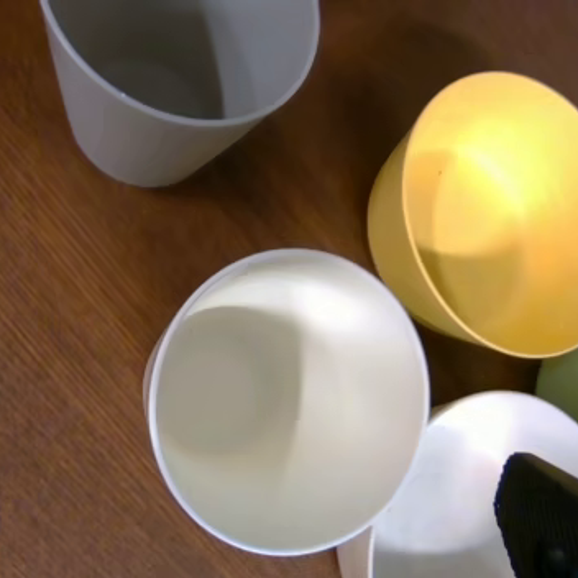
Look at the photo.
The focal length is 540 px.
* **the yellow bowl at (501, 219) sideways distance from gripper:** Right 12.8 centimeters
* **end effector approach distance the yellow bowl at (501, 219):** 18.9 centimeters
